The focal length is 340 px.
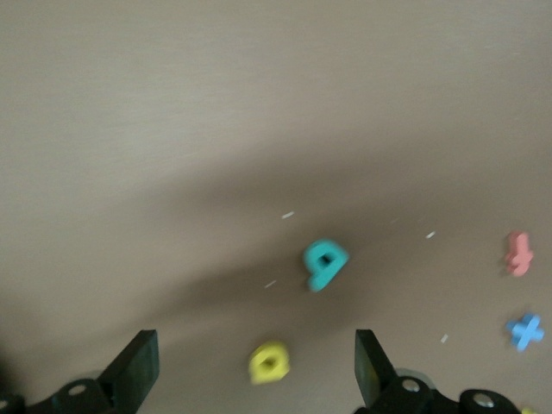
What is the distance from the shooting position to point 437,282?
25.4 cm

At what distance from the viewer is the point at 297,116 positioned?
21.7 cm

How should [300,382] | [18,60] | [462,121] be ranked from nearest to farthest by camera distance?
1. [18,60]
2. [462,121]
3. [300,382]

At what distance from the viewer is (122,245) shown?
0.22 m

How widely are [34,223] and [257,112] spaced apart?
0.16 meters

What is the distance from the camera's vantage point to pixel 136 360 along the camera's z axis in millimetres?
127

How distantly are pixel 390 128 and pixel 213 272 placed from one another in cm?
15.5

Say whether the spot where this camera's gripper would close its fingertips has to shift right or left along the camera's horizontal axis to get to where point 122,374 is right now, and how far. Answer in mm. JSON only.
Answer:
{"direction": "left", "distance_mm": 44}

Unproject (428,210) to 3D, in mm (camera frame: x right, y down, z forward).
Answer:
(109, -1, 242)

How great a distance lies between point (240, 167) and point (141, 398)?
0.14 meters

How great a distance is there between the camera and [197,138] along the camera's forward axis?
21.1 centimetres

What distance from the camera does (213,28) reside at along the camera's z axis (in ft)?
0.66

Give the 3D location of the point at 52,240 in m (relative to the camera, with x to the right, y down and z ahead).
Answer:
(-0.144, 0.019, 0.211)

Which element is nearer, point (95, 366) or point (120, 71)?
point (120, 71)

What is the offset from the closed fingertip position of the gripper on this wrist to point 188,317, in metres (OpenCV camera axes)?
(-0.053, 0.013, 0.069)

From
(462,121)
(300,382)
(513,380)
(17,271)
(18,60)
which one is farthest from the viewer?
(513,380)

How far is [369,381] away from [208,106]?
173mm

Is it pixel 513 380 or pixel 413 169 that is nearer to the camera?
pixel 413 169

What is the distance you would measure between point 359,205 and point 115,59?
0.18 m

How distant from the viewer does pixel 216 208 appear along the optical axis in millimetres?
221

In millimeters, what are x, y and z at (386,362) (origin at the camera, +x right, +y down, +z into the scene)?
(39, 55, 120)

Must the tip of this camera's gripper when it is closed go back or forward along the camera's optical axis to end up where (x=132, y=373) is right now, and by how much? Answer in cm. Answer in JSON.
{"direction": "back", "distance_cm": 4.1}

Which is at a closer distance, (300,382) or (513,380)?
(300,382)

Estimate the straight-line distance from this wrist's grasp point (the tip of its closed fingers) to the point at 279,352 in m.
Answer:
0.09

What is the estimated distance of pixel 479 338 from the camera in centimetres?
26.9

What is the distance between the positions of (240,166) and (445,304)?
18.9 cm

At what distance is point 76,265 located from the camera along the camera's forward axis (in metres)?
0.22
